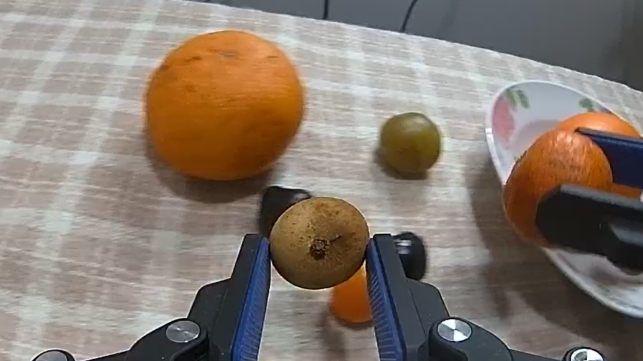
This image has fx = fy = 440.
Flicking between left and right images of a stereo camera here, which would appear to jump more: the green fruit located at <408, 137> or the small orange fruit located at <561, 157>?
[A] the green fruit
[B] the small orange fruit
B
On the horizontal interval spanning the centers of the small orange fruit located at <561, 157> and the green fruit located at <408, 137>, which end, right or left, is the green fruit located at <408, 137> at?
[A] left
[B] right
A
If a spotlight sweeping sideways lit the small orange fruit located at <561, 157> first and then the green fruit located at <408, 137>, which way was it moving, left or right?
[A] right
[B] left
B
If a cord tied at the lens exactly reached the small round brown fruit located at <320, 234>, would it be too short for the green fruit located at <408, 137>?
[A] yes
[B] no
A
